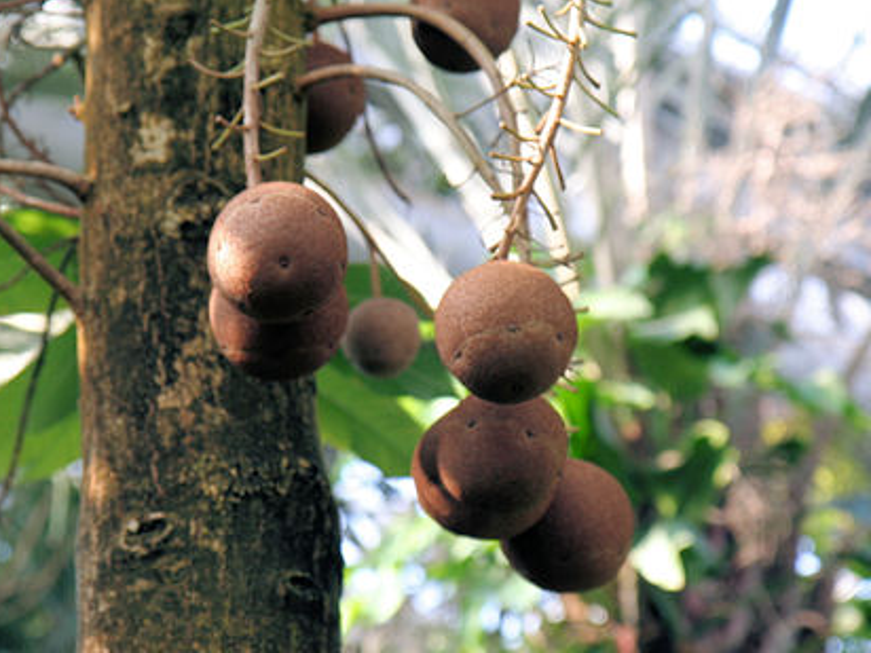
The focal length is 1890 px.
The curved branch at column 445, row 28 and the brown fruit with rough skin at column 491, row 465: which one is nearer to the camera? the brown fruit with rough skin
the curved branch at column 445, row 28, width 2 cm
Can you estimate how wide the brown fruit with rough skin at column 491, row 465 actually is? 16 cm
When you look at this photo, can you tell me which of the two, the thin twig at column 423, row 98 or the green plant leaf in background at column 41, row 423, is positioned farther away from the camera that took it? the green plant leaf in background
